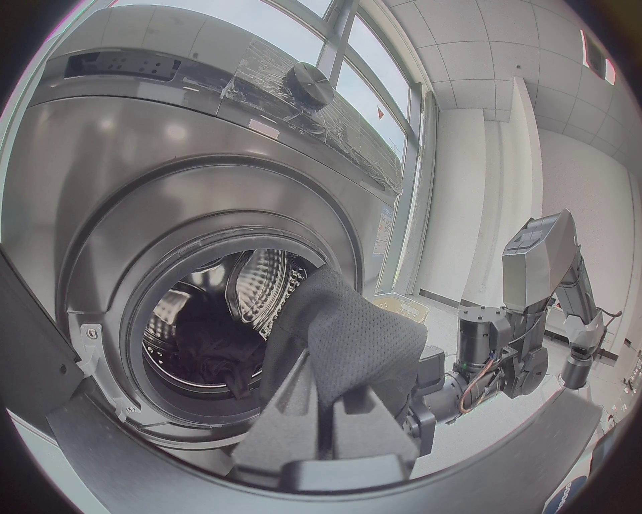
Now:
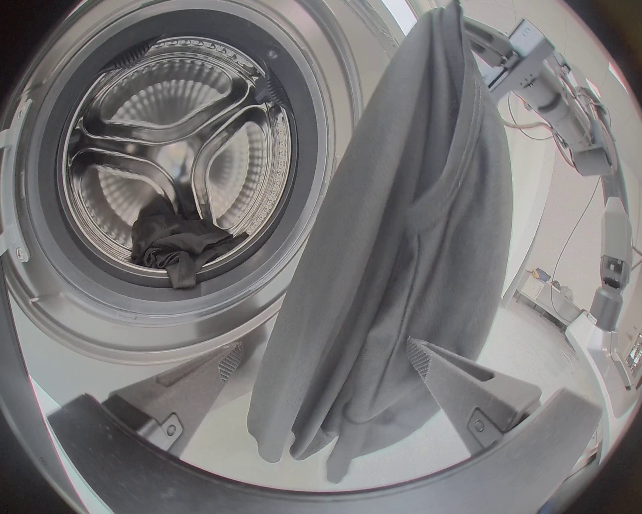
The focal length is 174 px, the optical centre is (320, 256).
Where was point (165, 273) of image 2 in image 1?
[225, 387]
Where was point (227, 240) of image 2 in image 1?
[262, 346]
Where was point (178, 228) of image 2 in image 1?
[223, 342]
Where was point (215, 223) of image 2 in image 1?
[243, 320]
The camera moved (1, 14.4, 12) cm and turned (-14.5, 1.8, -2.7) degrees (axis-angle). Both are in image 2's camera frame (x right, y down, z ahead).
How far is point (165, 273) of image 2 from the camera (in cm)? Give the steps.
In image 1: (225, 387)
Lens distortion: too large to triangulate
Estimated depth ≈ 18.2 cm
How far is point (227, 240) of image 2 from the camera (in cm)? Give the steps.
In image 1: (262, 346)
Lens distortion: too large to triangulate
Estimated depth ≈ 30.7 cm
